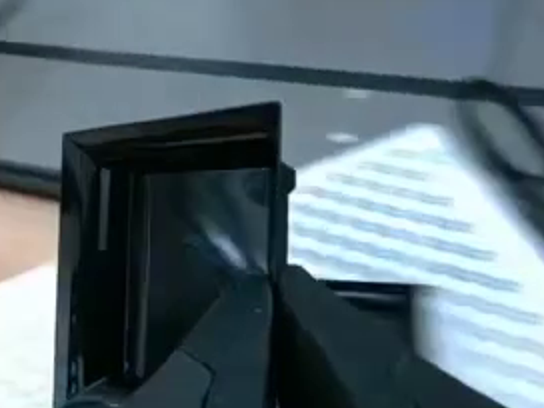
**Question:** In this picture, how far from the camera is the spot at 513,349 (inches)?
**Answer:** about 9.7 inches

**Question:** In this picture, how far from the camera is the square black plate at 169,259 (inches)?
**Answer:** about 5.1 inches

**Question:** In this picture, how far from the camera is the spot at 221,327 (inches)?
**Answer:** about 3.2 inches

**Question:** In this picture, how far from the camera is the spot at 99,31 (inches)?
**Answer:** about 87.3 inches

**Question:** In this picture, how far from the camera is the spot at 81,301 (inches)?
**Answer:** about 4.9 inches

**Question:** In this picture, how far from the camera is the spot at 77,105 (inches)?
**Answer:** about 76.8 inches

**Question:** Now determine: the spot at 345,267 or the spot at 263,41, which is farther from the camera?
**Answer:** the spot at 263,41

